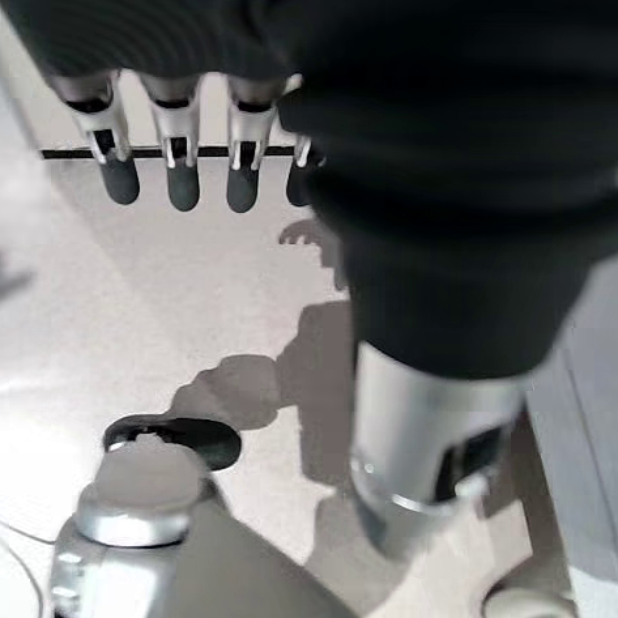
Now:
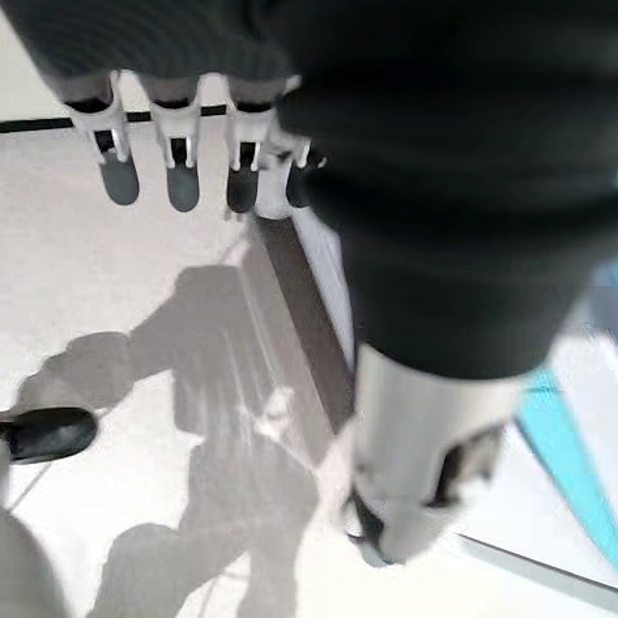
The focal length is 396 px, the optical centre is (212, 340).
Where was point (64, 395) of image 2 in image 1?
[214, 409]
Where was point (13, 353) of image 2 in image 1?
[176, 360]
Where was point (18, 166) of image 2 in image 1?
[206, 189]
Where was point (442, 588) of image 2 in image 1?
out of view
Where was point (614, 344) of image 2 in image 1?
out of view
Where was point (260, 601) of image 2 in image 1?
out of view
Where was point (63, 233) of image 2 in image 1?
[234, 255]
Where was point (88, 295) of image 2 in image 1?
[247, 317]
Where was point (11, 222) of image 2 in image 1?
[191, 239]
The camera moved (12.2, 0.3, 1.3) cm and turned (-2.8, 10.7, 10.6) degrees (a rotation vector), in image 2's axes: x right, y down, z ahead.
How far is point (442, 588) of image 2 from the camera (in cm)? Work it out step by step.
Same point in image 1: out of view, so can't triangulate
Depth ≈ 66.4 cm
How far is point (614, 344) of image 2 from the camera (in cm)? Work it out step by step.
Same point in image 1: out of view, so can't triangulate
Depth ≈ 27.7 cm
